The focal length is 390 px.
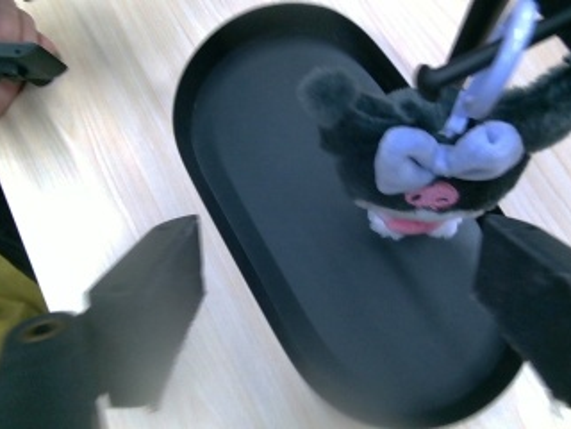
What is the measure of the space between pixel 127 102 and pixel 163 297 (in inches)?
11.06

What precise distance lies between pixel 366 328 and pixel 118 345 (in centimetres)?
20.8

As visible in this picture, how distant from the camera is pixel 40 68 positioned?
0.750 ft

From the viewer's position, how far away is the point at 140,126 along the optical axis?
1.014ft

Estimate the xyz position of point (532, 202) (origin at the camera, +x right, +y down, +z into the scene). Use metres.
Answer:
(0.165, -0.008, 0.249)

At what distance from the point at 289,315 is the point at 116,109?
21.2 centimetres

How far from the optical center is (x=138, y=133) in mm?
308

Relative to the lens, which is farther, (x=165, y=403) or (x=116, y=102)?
(x=116, y=102)

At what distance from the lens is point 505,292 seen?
82mm

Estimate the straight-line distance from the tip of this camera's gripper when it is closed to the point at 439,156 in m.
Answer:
0.053

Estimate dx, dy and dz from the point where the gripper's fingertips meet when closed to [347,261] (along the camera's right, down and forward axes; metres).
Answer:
(0.028, 0.026, 0.150)

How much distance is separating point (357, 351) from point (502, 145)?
0.570ft

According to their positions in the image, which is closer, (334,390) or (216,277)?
(334,390)

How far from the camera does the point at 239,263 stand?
0.903 ft

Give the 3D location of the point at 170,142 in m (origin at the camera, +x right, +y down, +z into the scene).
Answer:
(-0.088, -0.055, 0.302)

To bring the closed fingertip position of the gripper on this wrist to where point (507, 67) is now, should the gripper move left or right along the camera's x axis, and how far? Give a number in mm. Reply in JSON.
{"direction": "right", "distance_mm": 39}

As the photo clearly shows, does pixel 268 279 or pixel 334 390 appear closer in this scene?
pixel 334 390

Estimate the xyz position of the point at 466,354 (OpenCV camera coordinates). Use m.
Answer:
(0.114, 0.088, 0.237)

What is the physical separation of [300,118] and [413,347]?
6.91 inches

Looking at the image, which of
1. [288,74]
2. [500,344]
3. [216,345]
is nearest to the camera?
[500,344]

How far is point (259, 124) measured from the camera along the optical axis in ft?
0.954

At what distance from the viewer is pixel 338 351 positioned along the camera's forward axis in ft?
0.829

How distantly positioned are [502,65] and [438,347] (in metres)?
0.199

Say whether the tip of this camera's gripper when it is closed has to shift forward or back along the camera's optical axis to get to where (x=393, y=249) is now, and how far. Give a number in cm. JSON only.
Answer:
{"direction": "forward", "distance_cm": 14.4}

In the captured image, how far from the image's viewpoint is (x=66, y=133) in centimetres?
32.1

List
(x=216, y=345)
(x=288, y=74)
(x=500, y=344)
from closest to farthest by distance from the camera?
(x=500, y=344) → (x=216, y=345) → (x=288, y=74)

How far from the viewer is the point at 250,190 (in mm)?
283
